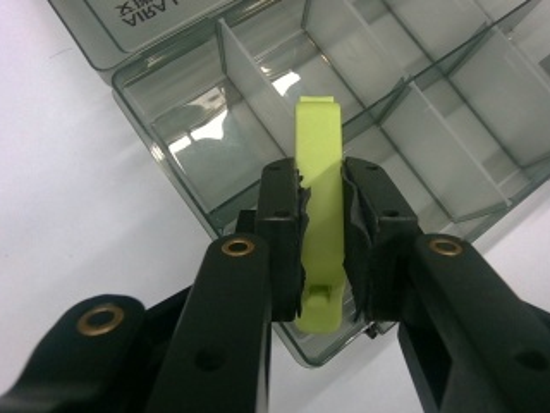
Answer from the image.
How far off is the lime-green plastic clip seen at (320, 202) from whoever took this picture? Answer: Roughly 9.7 cm.
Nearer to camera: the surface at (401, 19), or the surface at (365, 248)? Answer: The surface at (365, 248) is the nearer one.
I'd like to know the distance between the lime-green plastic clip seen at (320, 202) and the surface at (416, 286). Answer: Just about 3.5 cm.
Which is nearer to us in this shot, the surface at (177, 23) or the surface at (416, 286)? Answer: The surface at (416, 286), it seems.
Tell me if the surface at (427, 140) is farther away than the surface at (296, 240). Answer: yep
